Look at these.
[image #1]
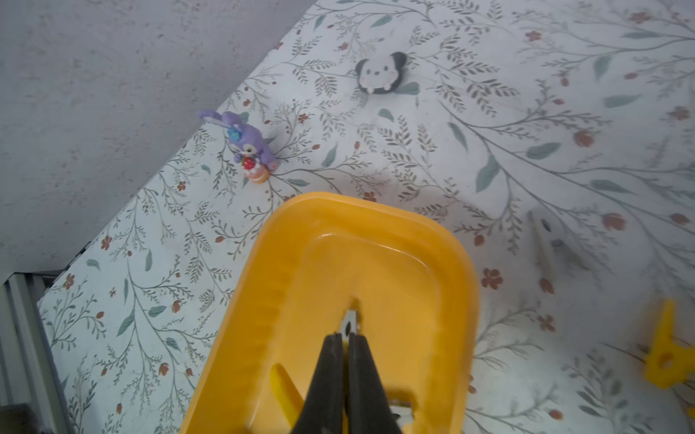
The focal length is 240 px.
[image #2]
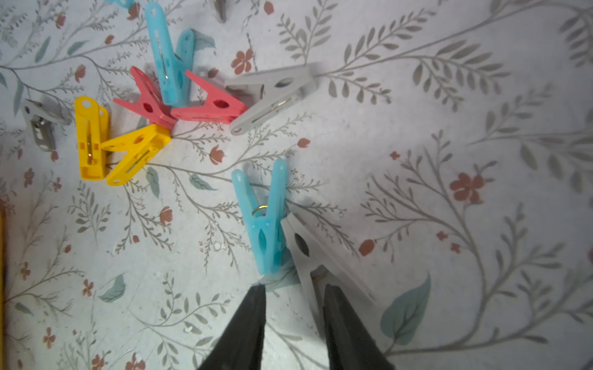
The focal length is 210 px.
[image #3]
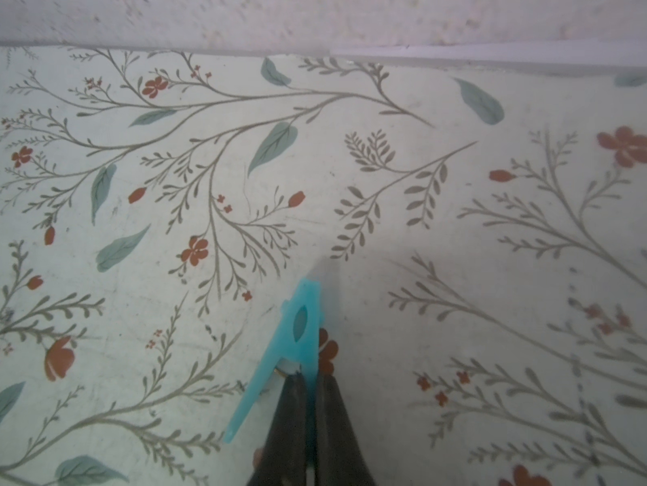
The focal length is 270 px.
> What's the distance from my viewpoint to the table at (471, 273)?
10.8cm
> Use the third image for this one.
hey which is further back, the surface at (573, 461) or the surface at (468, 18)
the surface at (468, 18)
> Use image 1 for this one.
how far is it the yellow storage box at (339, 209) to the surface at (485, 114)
18.5cm
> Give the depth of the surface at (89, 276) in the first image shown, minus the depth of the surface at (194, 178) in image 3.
17.5cm
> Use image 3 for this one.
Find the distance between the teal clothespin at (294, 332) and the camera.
10.6cm
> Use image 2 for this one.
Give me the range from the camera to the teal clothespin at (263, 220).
11.3cm
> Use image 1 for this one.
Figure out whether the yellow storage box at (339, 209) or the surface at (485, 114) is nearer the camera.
the yellow storage box at (339, 209)
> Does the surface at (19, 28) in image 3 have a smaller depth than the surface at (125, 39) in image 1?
yes
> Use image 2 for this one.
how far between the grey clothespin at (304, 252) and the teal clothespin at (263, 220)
2.7cm
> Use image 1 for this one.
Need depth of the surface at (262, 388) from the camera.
21.6cm
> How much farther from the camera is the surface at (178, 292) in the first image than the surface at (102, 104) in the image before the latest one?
9.8cm
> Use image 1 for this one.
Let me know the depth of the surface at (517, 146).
23.6cm
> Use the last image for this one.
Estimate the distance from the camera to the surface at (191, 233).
12.8cm
